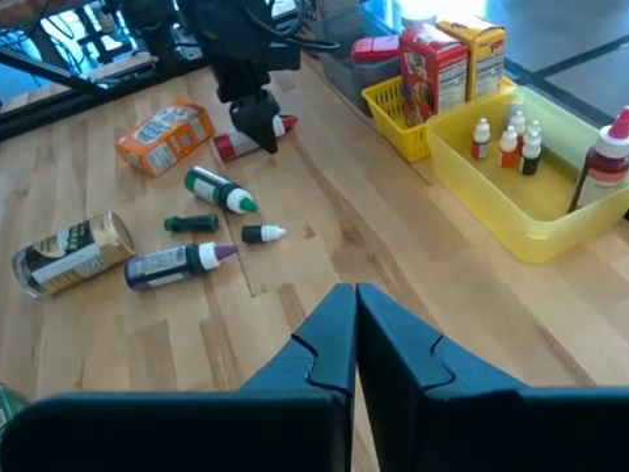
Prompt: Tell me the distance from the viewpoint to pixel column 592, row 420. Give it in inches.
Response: Roughly 1.4in.

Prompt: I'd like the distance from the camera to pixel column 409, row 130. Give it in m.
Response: Maybe 0.465m.

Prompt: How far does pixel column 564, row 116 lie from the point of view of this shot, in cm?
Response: 41.9cm.

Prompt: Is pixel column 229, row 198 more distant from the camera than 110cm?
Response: No.

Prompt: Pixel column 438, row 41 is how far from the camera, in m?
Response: It's roughly 0.440m from the lens.

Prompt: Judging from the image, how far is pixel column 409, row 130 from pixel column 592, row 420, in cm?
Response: I'd say 45.7cm.

